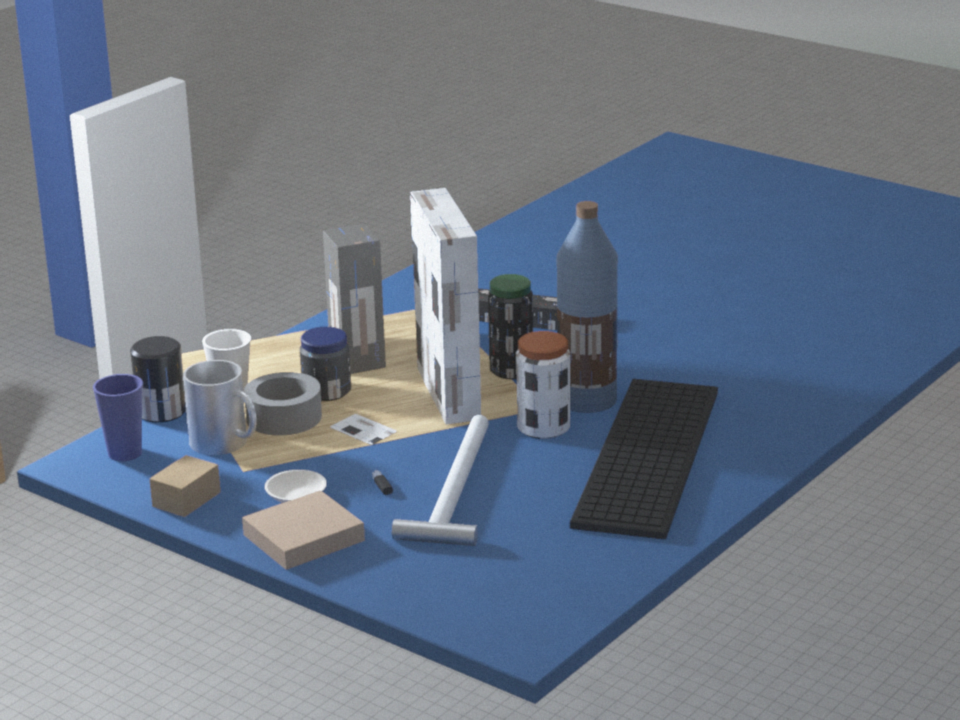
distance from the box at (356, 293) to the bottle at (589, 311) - 1.2 feet
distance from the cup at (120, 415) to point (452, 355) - 1.6 feet
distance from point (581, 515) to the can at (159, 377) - 2.2 feet
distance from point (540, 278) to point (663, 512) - 2.7 feet
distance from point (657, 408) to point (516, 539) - 1.3 feet
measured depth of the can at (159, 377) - 10.1 feet
